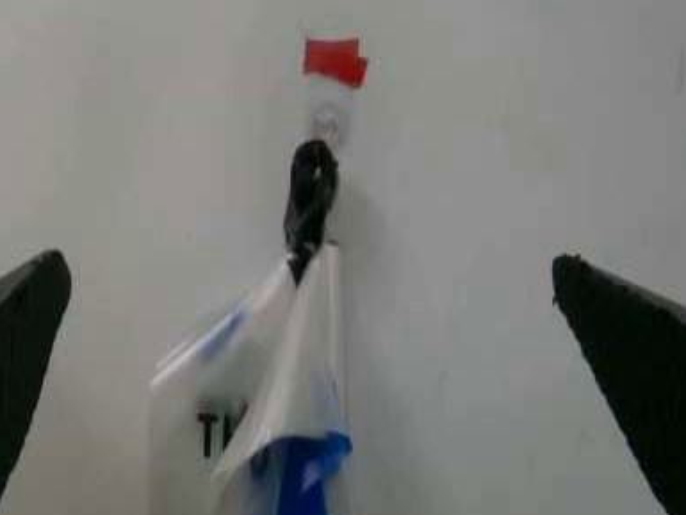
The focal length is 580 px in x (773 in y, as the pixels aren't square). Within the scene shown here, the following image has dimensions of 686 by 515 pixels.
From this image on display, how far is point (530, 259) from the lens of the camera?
18.48 inches

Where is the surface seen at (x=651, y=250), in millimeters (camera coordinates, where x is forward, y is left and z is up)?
(451, -216, 4)

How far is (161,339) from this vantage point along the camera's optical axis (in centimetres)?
53.9

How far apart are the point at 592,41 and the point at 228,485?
1.211 ft

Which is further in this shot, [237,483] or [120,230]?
[120,230]

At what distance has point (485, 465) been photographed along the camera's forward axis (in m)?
0.462

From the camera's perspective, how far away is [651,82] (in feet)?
1.514

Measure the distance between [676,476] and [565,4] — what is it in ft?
1.420

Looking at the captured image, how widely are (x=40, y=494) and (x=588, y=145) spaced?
56.0 cm

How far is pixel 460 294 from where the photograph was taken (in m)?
0.479

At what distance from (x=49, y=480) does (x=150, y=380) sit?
145 millimetres

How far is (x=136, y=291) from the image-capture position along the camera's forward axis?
551mm

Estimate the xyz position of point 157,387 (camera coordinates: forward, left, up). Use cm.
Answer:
(48.6, 16.2, -8.5)

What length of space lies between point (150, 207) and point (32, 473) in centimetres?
24.6

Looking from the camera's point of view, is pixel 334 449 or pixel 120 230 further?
pixel 120 230

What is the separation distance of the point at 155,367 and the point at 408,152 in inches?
10.94

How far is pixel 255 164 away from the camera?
1.749 feet

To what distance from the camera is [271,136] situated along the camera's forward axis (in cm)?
53.2

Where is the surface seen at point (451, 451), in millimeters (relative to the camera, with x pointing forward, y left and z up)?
(469, -82, -113)

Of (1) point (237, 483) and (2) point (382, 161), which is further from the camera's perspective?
(2) point (382, 161)

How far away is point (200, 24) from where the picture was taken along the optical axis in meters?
0.562
